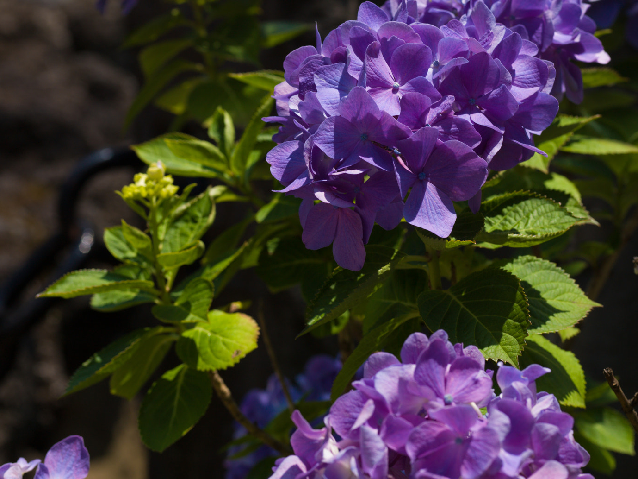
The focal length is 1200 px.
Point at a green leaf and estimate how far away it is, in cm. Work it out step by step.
Position in the image: (526, 219)
Endpoints: (484, 223), (588, 214)
Span in pixels = √((588 − 484)² + (223 − 214)²) = 104 px
Physical span ≈ 5.9 cm
Distance = focal length × physical span ÷ span in pixels = 1200 × 5.9 ÷ 104 = 68.1 cm
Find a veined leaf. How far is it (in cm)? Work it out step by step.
Position in the image: (92, 284)
Endpoints: (36, 295), (150, 280)
Span in pixels = √((150 − 36)² + (295 − 280)²) = 115 px
Physical span ≈ 7.1 cm
Distance = focal length × physical span ÷ span in pixels = 1200 × 7.1 ÷ 115 = 74.1 cm
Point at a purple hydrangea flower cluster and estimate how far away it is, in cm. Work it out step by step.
Position in the image: (404, 122)
Endpoints: (281, 191), (537, 51)
Span in pixels = √((537 − 281)² + (191 − 51)²) = 292 px
Physical span ≈ 15.2 cm
Distance = focal length × physical span ÷ span in pixels = 1200 × 15.2 ÷ 292 = 62.5 cm
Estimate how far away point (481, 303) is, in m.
0.664
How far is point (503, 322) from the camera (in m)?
0.650
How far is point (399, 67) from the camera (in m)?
0.626
